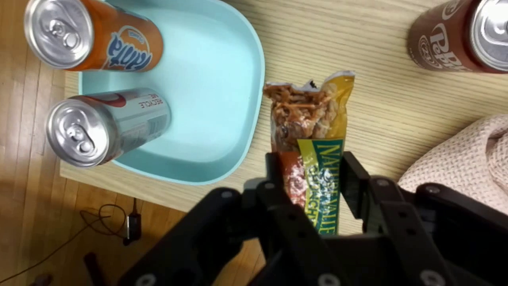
estimated width of the silver can @ 135,119:
5.4 centimetres
length (the silver can @ 135,119):
10.9 centimetres
dist the silver can @ 135,119 to the beige cloth @ 448,163:
27.9 centimetres
point-to-point distance the orange can @ 131,47–the teal tray @ 206,99:
9.3 centimetres
the silver can @ 135,119 z-depth:
24.6 centimetres
the orange can @ 131,47 range from camera:
24.3 centimetres
